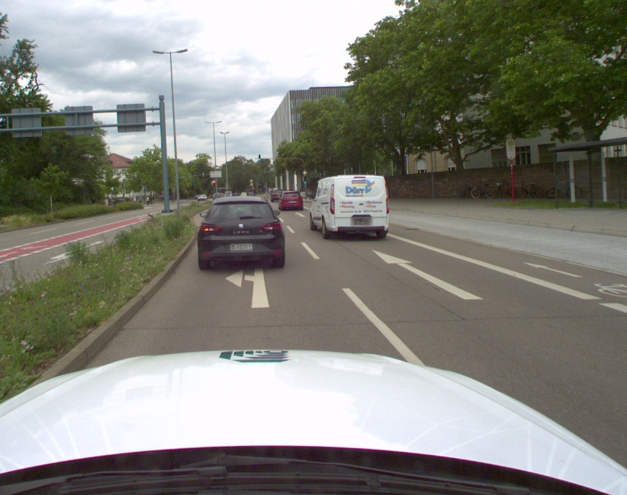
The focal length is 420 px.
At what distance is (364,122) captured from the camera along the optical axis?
35479 millimetres

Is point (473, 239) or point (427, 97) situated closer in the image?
point (473, 239)

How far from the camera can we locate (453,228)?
53.7ft

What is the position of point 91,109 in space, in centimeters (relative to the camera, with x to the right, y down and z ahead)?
(-1397, -843, 2378)

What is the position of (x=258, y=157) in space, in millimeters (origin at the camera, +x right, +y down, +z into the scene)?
(-7909, -12603, 58083)

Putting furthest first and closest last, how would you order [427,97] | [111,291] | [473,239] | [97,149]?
[97,149]
[427,97]
[473,239]
[111,291]

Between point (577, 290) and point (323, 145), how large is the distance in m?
58.7

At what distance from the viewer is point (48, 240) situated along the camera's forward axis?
54.1ft

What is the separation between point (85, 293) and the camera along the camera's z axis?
559 cm

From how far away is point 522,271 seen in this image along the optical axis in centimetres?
830

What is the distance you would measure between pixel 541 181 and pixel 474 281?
81.3 ft

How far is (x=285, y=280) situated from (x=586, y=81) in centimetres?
2145

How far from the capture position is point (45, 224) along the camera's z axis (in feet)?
90.9

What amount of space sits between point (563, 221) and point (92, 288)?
14.2m

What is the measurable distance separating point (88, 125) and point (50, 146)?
2606 centimetres

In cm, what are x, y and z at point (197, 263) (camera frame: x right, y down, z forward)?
(-250, 35, 881)

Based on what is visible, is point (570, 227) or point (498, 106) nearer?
point (570, 227)

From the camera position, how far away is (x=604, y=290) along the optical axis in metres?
6.84

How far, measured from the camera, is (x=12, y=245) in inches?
608

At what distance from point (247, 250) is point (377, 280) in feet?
7.42

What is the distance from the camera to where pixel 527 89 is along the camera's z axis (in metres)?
20.5

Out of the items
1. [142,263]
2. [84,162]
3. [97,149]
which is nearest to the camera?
[142,263]

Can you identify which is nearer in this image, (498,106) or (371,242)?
(371,242)
